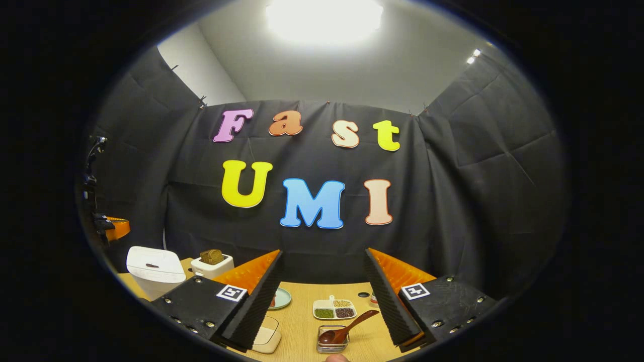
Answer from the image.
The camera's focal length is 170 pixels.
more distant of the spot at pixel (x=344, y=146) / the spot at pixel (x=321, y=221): The spot at pixel (x=344, y=146)
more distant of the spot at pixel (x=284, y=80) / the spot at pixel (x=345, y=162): The spot at pixel (x=284, y=80)
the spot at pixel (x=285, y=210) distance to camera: 87.9 cm
